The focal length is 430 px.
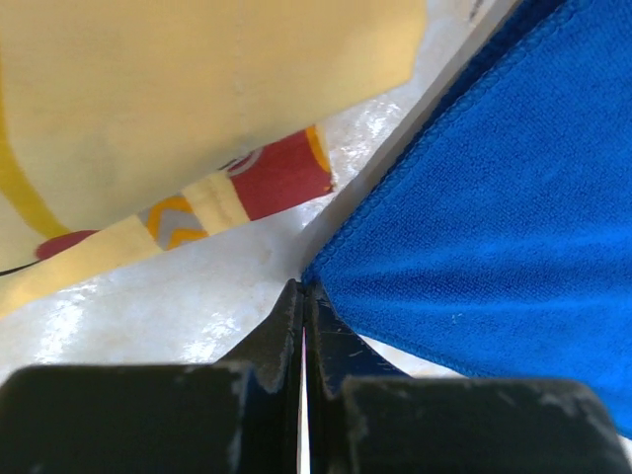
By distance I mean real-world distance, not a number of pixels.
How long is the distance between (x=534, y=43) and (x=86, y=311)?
6.41 inches

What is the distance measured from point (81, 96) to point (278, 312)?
2.65 inches

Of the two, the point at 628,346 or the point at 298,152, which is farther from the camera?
the point at 628,346

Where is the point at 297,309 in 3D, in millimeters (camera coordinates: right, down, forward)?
(-5, 20, 116)

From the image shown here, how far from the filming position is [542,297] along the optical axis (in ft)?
0.565

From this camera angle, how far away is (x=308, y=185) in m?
0.122

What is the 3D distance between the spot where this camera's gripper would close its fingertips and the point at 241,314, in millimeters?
27

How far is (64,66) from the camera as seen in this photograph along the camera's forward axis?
72mm

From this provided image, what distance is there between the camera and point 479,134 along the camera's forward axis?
13.3 centimetres

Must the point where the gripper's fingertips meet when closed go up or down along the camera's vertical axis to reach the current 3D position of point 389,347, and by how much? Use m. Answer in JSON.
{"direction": "down", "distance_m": 0.028}

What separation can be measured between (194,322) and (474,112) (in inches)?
4.66

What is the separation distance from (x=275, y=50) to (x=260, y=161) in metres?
0.050

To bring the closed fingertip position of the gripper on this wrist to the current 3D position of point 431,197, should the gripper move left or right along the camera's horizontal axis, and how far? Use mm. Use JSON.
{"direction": "right", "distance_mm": 42}

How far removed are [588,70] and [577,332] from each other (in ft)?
0.384

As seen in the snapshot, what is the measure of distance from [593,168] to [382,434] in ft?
0.496

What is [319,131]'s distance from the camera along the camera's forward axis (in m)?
0.122

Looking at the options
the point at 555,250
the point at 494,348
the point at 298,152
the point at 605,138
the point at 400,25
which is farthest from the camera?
the point at 494,348

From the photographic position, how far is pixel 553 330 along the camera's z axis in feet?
0.617

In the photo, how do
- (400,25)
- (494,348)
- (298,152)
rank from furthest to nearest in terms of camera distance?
(494,348)
(298,152)
(400,25)

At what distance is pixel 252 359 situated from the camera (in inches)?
3.19

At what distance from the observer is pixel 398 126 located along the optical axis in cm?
12.9

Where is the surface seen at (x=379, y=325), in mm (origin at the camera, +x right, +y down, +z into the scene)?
(25, 35, 168)

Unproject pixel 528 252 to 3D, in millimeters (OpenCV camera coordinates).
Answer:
(80, 6, 161)

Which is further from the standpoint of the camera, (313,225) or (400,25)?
(313,225)

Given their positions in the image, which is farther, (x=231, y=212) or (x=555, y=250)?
(x=555, y=250)

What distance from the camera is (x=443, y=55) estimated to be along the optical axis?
0.393 ft

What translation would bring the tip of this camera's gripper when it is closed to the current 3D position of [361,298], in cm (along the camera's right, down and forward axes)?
(2.1, 0.3, 0.9)
